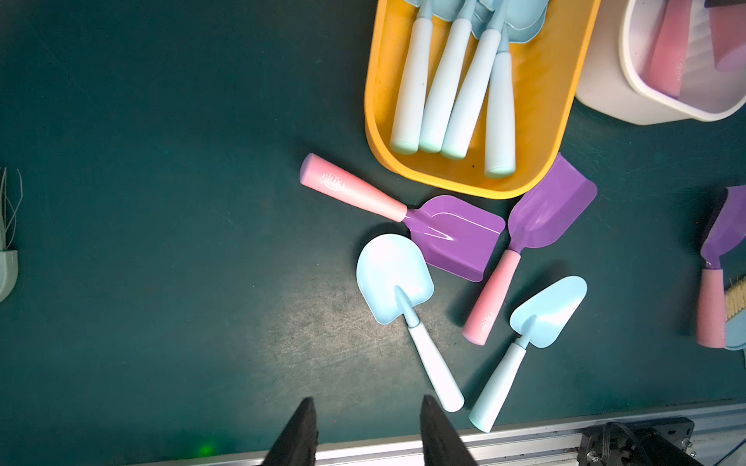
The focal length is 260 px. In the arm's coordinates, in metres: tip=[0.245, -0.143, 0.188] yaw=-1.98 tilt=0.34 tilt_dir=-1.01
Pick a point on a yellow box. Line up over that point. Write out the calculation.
Yellow box: at (548, 60)
Spot straight below the gripper: (335, 262)
Offset right in the image: about 0.184 m
Offset up in the image: about 0.170 m
Image right, in the arm's axes = (cos(yaw), sin(yaw)) = (cos(-1.98), sin(-1.98)) = (-0.398, -0.917)
Image up, in the arm's axes = (-sin(yaw), cos(yaw)) = (0.917, -0.398)
Move = offset right * image right + offset up * image up = 0.184 * (-0.398, -0.917) + 0.170 * (0.917, -0.398) = (0.083, -0.236) m
New position = tip + move = (0.245, -0.143) + (0.083, -0.236) = (0.328, -0.379) m
Length of the move = sqrt(0.083^2 + (-0.236)^2) = 0.250 m
Lined up already (within 0.02 m)? 0.250 >= 0.02, so no
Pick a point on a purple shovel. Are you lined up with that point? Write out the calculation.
Purple shovel: at (548, 209)
Spot straight below the gripper: (335, 262)
Offset right in the image: about 0.235 m
Offset up in the image: about 0.048 m
Image right, in the arm's axes = (cos(yaw), sin(yaw)) = (cos(-1.98), sin(-1.98)) = (-0.398, -0.917)
Image up, in the arm's axes = (-sin(yaw), cos(yaw)) = (0.917, -0.398)
Move = offset right * image right + offset up * image up = 0.235 * (-0.398, -0.917) + 0.048 * (0.917, -0.398) = (-0.050, -0.235) m
New position = tip + move = (0.245, -0.143) + (-0.050, -0.235) = (0.195, -0.378) m
Length of the move = sqrt((-0.050)^2 + (-0.235)^2) = 0.240 m
Lined up (within 0.02 m)? 0.240 >= 0.02, so no
